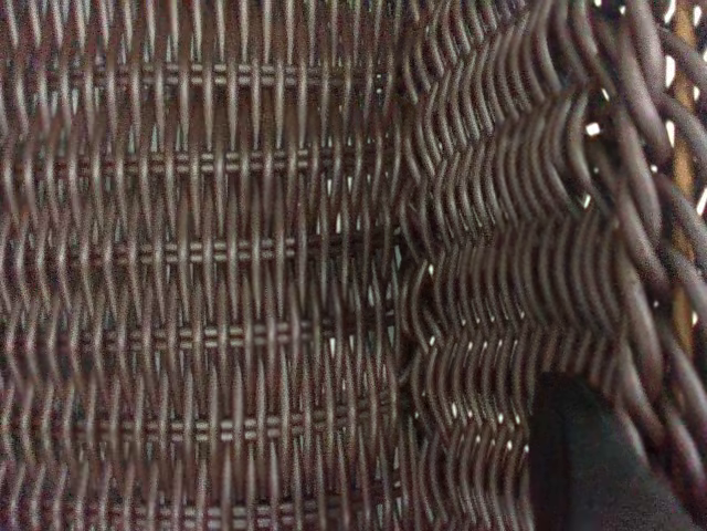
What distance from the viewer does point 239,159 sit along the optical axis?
202 millimetres

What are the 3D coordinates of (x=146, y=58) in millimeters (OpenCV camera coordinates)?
(-62, -63, 199)

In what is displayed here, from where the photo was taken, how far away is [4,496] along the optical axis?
20.7cm

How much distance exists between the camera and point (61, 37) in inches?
7.97

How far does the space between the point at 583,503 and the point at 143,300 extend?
15.8 cm

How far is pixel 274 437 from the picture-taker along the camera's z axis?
0.685ft

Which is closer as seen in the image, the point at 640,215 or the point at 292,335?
the point at 640,215

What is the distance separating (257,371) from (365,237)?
2.09 inches

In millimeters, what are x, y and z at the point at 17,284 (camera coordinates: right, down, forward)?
(-104, 4, 208)

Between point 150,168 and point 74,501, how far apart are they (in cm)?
10.4

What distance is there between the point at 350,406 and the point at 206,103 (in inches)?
4.01

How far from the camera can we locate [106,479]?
206 mm

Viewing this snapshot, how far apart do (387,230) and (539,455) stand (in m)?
0.123

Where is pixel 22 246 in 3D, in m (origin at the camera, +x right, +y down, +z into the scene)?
(-0.103, -0.008, 0.208)

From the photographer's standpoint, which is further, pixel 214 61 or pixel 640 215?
pixel 214 61

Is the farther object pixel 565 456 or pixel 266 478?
pixel 266 478

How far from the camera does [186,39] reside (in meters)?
0.199

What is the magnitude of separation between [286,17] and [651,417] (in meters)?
0.155

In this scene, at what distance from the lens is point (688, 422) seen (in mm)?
100

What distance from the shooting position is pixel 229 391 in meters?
0.204

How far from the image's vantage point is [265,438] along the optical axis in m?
0.208
